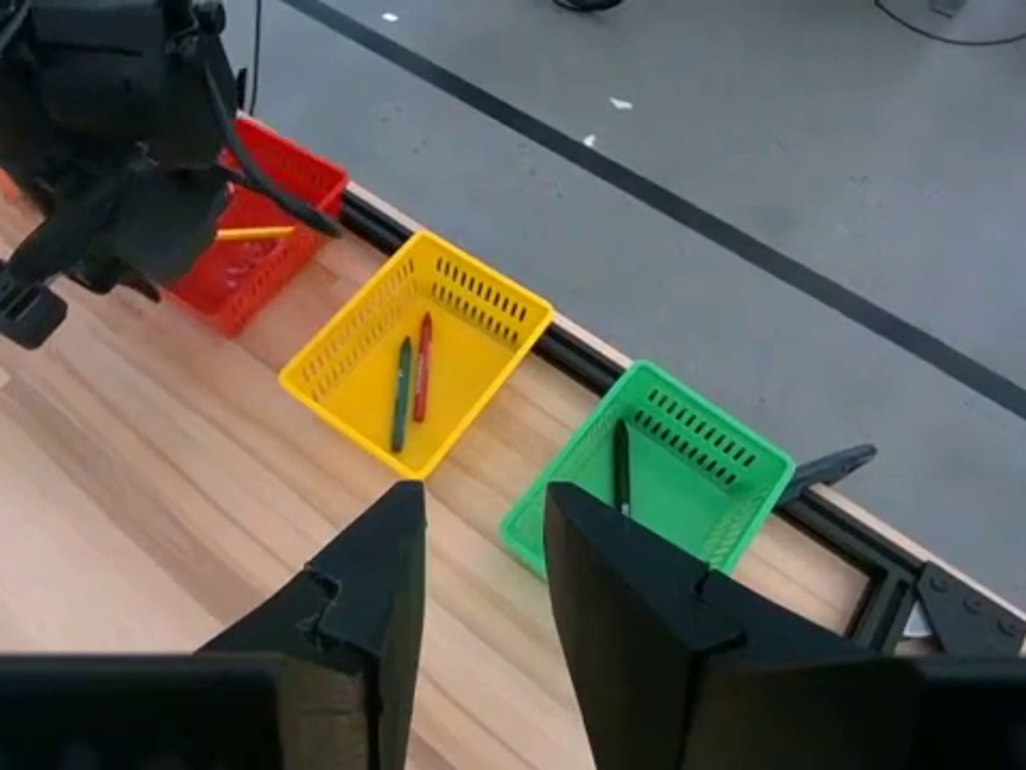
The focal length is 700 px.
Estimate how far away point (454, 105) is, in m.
1.787
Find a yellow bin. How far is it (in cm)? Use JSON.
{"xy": [490, 317], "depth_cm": 49.8}
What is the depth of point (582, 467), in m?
0.464
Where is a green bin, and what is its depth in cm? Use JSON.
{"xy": [710, 471], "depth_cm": 45.7}
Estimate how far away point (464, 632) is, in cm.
41.7
